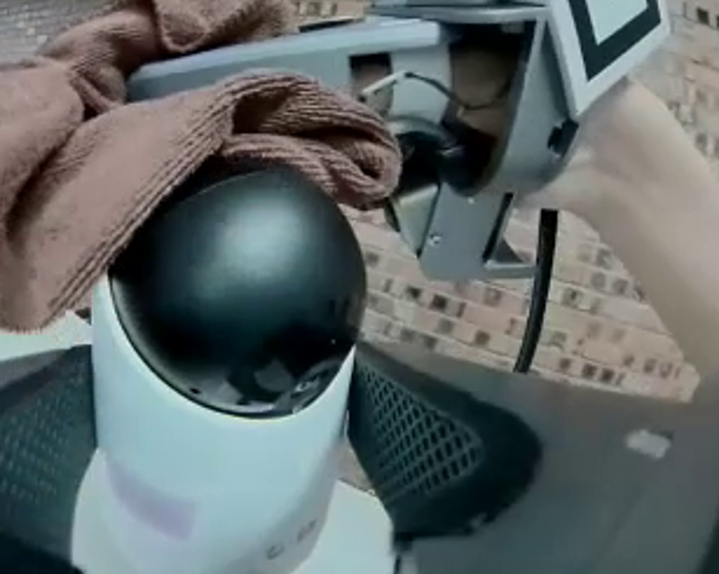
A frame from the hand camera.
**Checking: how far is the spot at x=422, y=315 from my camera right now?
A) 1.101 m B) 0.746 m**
A)

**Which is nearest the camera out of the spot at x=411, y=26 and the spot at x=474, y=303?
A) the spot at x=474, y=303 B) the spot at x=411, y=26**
B)

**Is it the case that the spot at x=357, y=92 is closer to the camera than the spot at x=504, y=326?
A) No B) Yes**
B)

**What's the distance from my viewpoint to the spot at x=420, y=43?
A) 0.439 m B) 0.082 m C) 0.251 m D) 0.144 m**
B)

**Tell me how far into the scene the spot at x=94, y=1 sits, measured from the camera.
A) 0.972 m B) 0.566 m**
A)

